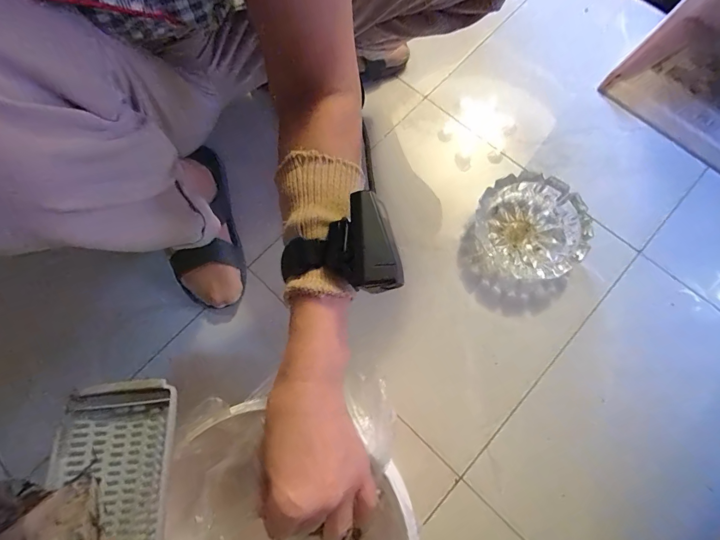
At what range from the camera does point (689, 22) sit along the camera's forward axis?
0.726m

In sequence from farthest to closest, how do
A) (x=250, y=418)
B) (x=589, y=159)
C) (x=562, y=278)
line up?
(x=589, y=159) > (x=562, y=278) > (x=250, y=418)

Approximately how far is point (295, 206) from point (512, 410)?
39.1cm

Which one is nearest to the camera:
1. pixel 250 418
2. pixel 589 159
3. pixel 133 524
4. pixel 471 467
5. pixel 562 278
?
pixel 133 524

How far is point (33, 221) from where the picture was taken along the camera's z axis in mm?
176

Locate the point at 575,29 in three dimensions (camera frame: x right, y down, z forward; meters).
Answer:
(0.412, -0.458, 0.699)

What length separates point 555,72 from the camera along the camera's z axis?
0.745m

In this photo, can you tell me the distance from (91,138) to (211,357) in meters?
0.381

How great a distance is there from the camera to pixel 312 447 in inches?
9.43

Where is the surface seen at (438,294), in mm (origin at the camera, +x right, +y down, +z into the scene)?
(112, 35, 526)

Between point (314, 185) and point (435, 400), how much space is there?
1.135ft

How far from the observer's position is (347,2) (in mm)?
247

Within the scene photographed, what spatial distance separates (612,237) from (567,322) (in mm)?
162

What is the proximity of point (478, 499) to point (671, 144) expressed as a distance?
641 millimetres

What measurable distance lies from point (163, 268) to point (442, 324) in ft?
1.298

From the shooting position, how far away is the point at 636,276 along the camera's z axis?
0.559m

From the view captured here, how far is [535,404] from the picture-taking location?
508 mm

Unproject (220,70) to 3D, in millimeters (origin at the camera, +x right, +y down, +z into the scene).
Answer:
(-155, -221, 407)

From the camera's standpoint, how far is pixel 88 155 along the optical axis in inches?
7.38

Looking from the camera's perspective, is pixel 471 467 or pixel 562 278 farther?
pixel 562 278

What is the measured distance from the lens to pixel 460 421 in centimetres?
47.4

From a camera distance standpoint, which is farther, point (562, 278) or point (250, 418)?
point (562, 278)

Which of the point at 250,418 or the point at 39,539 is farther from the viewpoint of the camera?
the point at 250,418
